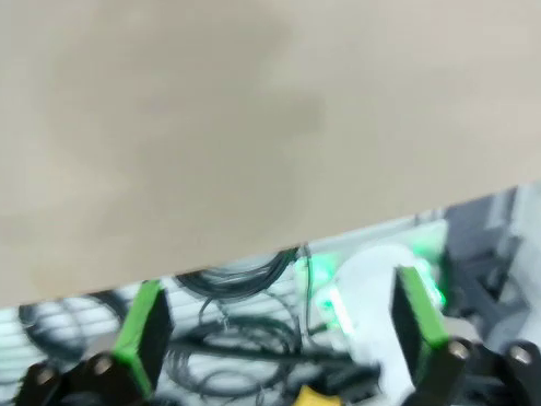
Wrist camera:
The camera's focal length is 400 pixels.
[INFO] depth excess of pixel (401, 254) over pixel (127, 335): 45 cm
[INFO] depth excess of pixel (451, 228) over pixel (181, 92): 142 cm
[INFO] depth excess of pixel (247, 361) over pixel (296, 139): 36 cm
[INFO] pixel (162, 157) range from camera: 28 cm
